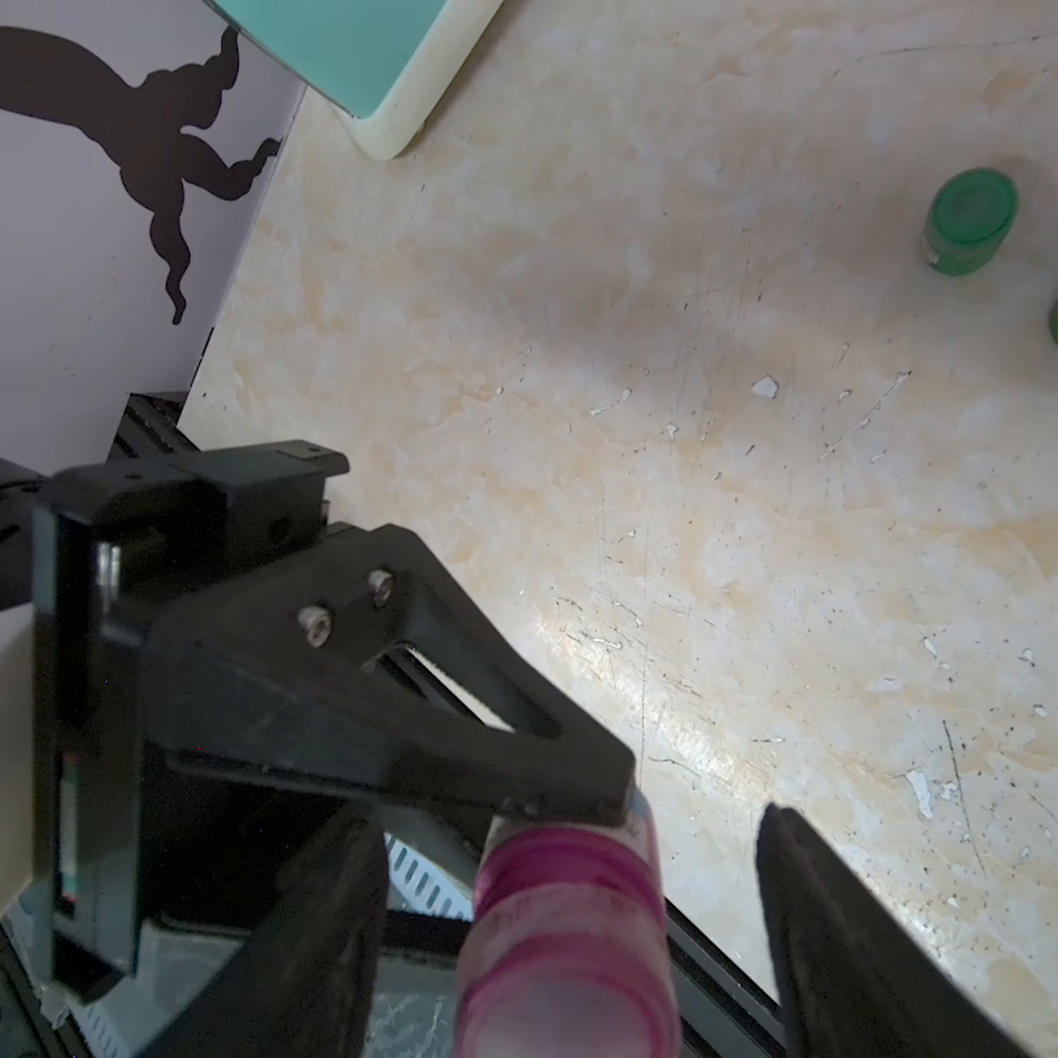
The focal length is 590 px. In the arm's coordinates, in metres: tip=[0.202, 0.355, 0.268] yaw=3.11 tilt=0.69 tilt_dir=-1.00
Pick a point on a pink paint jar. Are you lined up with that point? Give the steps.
Pink paint jar: pixel (569, 923)
Going straight down, the gripper lands at: (571, 848)
Error right in the picture ~ 0.003 m
Error up in the picture ~ -0.006 m
Picture right, in the arm's axes = (cos(yaw), sin(yaw)) = (cos(3.11), sin(3.11)) = (-1.000, 0.032)
Picture up, in the arm's axes = (-sin(yaw), cos(yaw)) = (-0.032, -1.000)
Move = error right * picture right + error up * picture up = 0.003 * (-1.000, 0.032) + (-0.006) * (-0.032, -1.000) = (-0.003, 0.006) m
New position = tip + move = (0.202, 0.355) + (-0.003, 0.006) = (0.199, 0.361) m
Distance to move = sqrt((-0.003)**2 + 0.006**2) = 0.007 m
Lined up (within 0.02 m)? 0.007 < 0.02, so yes
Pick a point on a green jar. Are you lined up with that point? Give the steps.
Green jar: pixel (970, 218)
Going straight down, the gripper lands at: (571, 848)
Error right in the picture ~ 0.095 m
Error up in the picture ~ 0.186 m
Picture right, in the arm's axes = (cos(yaw), sin(yaw)) = (cos(3.11), sin(3.11)) = (-1.000, 0.032)
Picture up, in the arm's axes = (-sin(yaw), cos(yaw)) = (-0.032, -1.000)
Move = error right * picture right + error up * picture up = 0.095 * (-1.000, 0.032) + 0.186 * (-0.032, -1.000) = (-0.101, -0.183) m
New position = tip + move = (0.202, 0.355) + (-0.101, -0.183) = (0.101, 0.172) m
Distance to move = sqrt((-0.101)**2 + (-0.183)**2) = 0.209 m
Lined up (within 0.02 m)? 0.209 >= 0.02, so no
